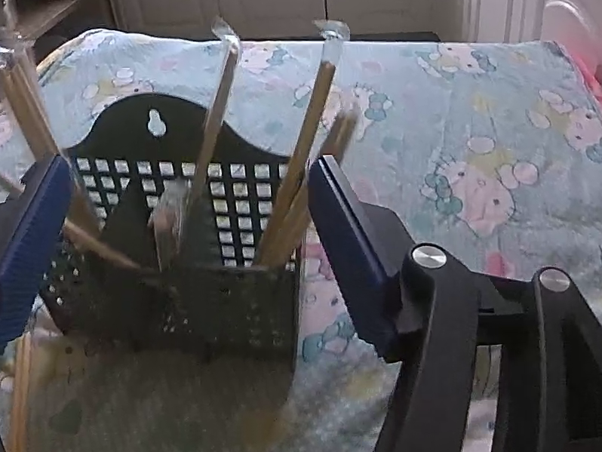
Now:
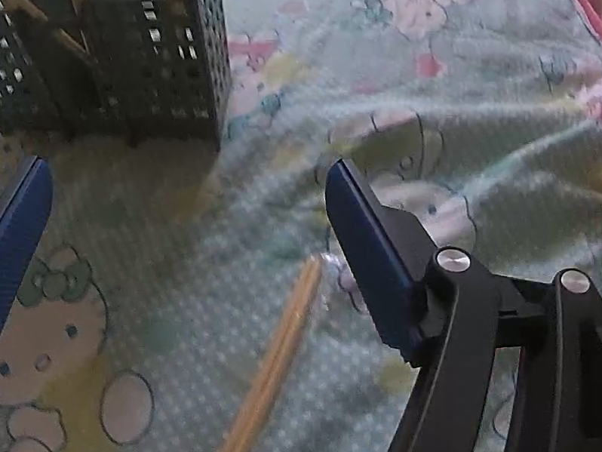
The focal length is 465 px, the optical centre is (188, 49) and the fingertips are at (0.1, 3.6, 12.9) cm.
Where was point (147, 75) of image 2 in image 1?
[224, 304]
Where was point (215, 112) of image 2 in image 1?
[293, 342]
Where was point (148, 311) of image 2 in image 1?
out of view
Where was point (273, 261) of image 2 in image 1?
out of view
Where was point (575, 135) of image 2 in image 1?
out of view
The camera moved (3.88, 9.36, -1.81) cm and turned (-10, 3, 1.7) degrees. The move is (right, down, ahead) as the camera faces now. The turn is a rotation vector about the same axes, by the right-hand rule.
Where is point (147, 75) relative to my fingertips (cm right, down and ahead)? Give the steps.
Match in image 1: (224, 304)
Lens distortion: too large to triangulate
Estimated depth ≈ 27.1 cm
Right of the camera = (x - centre x) · depth / focal length = (147 - 188) · 27.1 / 465 = -2.4 cm
Down from the camera = (y - centre y) · depth / focal length = (75 - 49) · 27.1 / 465 = 1.5 cm
Offset = (right, down, depth) - fingertips = (-2.4, 1.5, 27.1) - (0.1, 3.6, 12.9) = (-2.5, -2.1, 14.2) cm
Is that point where the fingertips would close? no
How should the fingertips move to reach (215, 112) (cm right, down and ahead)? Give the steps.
Match in image 1: (293, 342)
Lens distortion: too large to triangulate
Estimated depth ≈ 27.5 cm
Right of the camera = (x - centre x) · depth / focal length = (215 - 188) · 27.5 / 465 = 1.6 cm
Down from the camera = (y - centre y) · depth / focal length = (112 - 49) · 27.5 / 465 = 3.7 cm
Offset = (right, down, depth) - fingertips = (1.6, 3.7, 27.5) - (0.1, 3.6, 12.9) = (1.5, 0.1, 14.6) cm
Is that point where the fingertips would close? no
